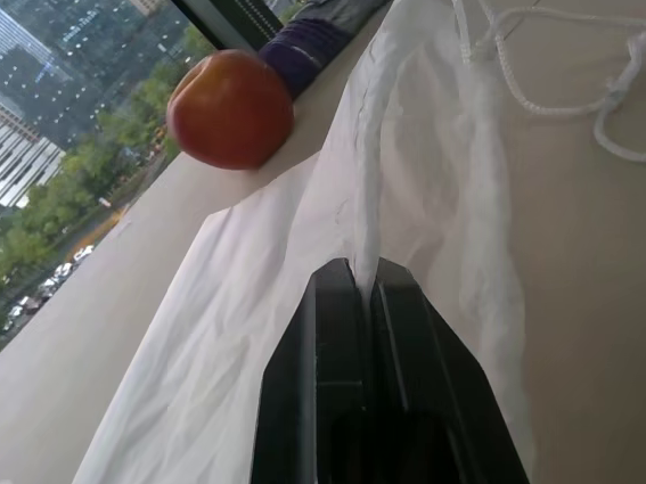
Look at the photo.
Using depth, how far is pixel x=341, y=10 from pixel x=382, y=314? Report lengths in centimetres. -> 37.0cm
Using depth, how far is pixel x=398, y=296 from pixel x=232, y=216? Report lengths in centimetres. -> 25.4cm
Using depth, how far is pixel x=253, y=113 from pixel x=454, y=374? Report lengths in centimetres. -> 29.7cm
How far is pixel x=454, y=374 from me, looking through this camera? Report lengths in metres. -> 0.064m
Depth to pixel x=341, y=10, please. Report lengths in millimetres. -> 378mm
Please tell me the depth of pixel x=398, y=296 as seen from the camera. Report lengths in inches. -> 2.9in
